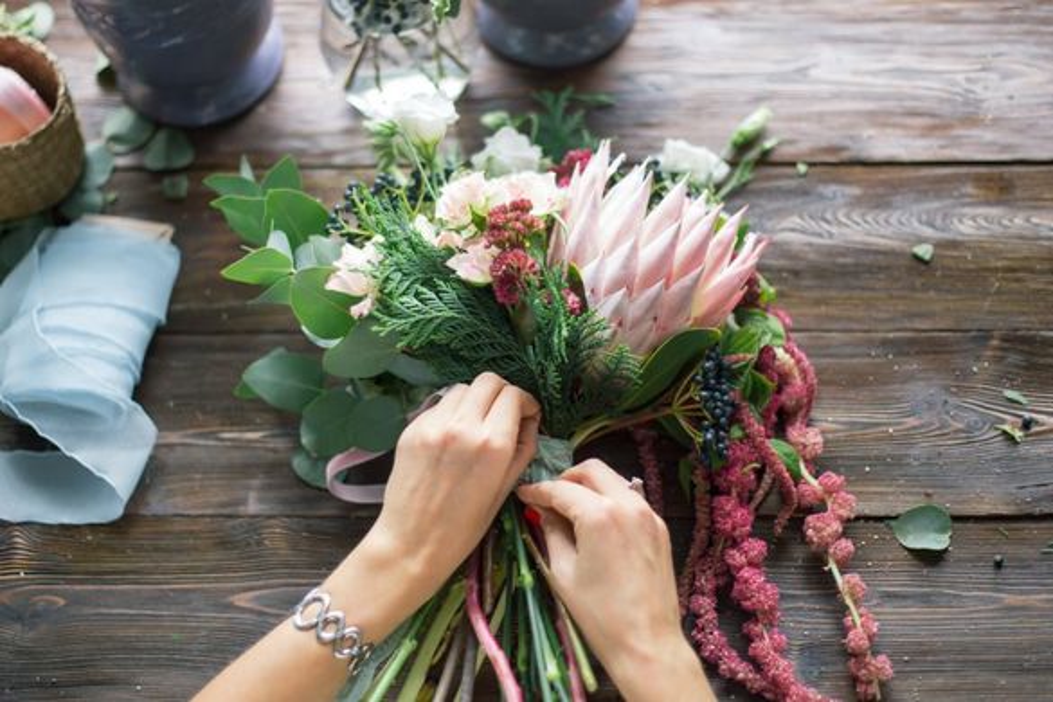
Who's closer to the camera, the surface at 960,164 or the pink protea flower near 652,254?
The pink protea flower near 652,254
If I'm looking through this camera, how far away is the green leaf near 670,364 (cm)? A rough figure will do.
About 109 cm
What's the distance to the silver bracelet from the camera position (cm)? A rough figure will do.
About 101 cm
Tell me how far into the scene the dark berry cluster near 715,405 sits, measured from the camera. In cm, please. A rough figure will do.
About 109 cm
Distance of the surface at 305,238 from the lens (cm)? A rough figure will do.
About 117 cm
